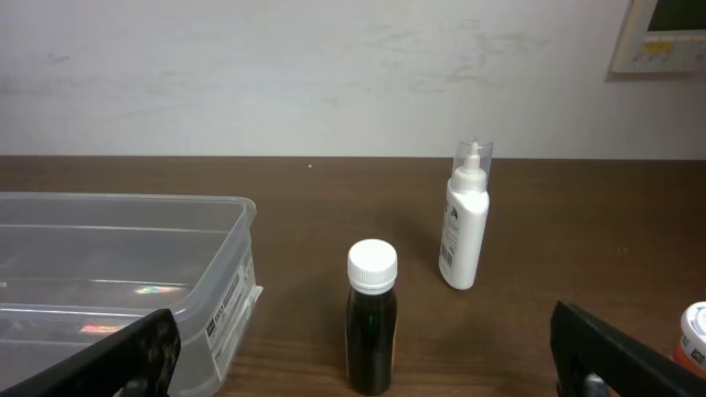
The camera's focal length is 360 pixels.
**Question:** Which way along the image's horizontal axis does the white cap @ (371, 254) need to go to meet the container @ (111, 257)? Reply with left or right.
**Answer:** Left

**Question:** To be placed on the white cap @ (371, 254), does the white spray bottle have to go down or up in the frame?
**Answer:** Down

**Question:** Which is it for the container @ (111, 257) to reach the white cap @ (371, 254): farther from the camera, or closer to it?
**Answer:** Closer

